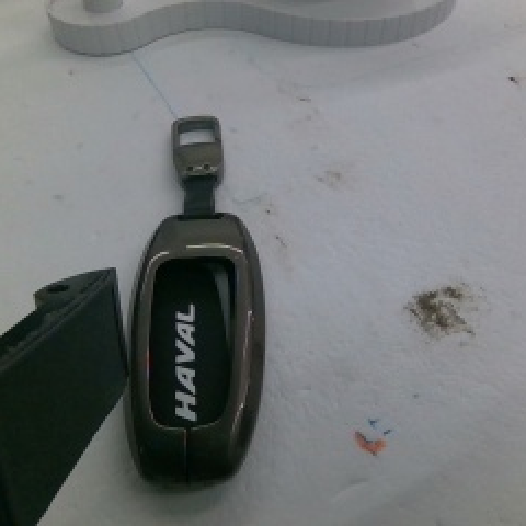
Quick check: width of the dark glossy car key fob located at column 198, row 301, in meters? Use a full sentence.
The dark glossy car key fob located at column 198, row 301 is roughly 0.039 m across.

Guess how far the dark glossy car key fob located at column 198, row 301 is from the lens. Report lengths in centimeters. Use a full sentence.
The dark glossy car key fob located at column 198, row 301 sits 15.1 cm from the camera.

